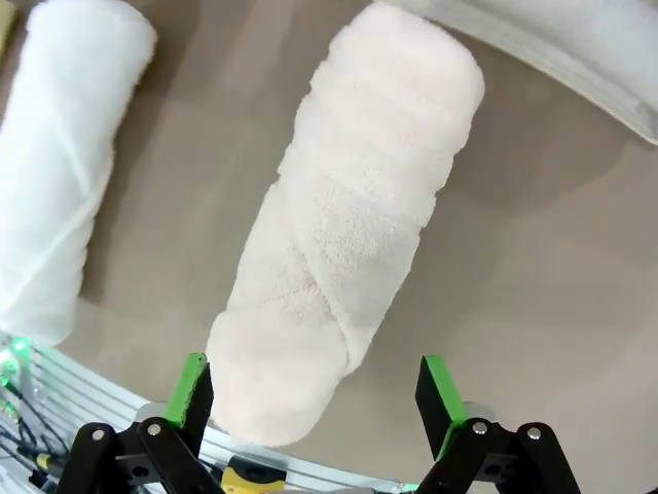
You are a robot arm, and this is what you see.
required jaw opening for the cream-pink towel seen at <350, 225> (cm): 7.1
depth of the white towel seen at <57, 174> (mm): 156
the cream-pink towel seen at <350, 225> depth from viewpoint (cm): 14.1
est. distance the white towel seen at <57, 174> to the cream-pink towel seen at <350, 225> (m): 0.156
